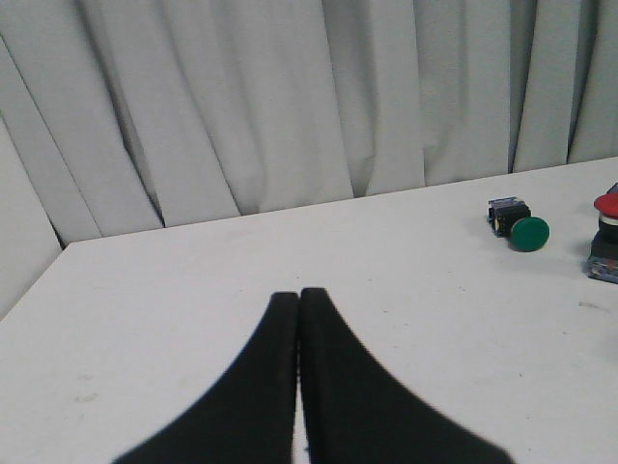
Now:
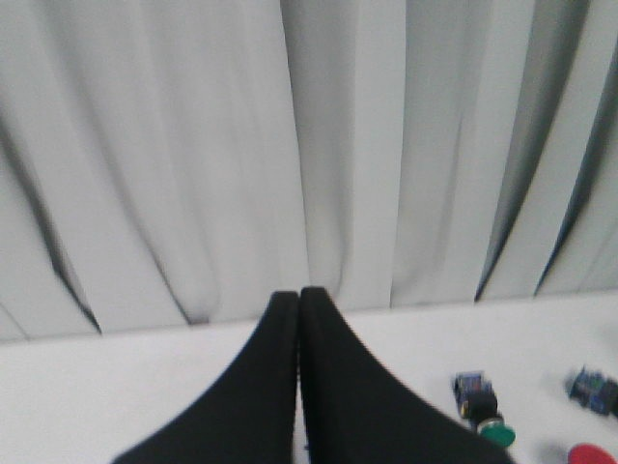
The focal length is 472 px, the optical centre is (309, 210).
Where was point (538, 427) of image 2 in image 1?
[572, 230]
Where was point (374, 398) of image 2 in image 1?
on the gripper
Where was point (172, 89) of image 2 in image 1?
out of view
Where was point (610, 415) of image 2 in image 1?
out of view
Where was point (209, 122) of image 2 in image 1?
out of view
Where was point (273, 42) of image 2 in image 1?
out of view
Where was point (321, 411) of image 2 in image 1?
on the gripper
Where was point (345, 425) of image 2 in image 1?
on the gripper
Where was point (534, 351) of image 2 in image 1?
[567, 189]
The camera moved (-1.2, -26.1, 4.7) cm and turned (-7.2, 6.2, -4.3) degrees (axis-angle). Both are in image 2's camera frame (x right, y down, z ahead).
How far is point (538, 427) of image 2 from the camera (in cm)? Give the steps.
In image 1: (572, 230)
Lens distortion: small
Without the rotation = (572, 230) rotated by (7.2, -6.2, 4.3) degrees = (509, 188)
Parallax in y = 188 - 427 = -239 px
Pixels from centre = 188 - 210 = -22 px
Depth = (focal length * move down - pixels from centre * move ahead) / parallax = (472 * (-26.1) - (-22) * 4.7) / (-239) = (-12319.2 - (-103.4)) / (-239) = -12215.8 / (-239) = 51.1 cm
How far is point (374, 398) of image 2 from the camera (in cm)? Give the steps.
In image 1: it moves with the camera, so can't triangulate
Depth ~ 7.1 cm
